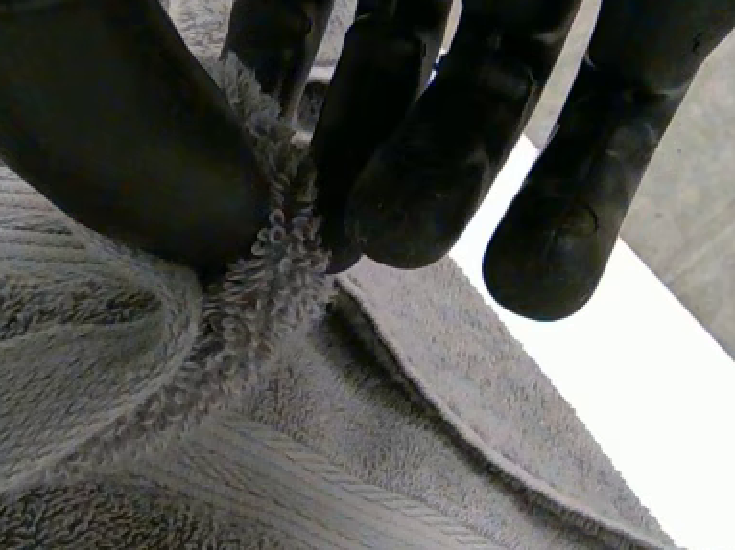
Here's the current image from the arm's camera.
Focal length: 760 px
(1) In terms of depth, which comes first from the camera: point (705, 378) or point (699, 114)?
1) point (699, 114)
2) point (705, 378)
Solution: 2
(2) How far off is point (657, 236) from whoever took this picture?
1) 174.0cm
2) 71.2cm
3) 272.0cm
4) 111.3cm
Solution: 2
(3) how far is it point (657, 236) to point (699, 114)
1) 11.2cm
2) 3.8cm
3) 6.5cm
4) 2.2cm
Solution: 1
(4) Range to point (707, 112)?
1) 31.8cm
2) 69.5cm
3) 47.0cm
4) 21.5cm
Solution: 2
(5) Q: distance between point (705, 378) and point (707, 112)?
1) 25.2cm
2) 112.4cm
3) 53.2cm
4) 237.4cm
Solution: 1
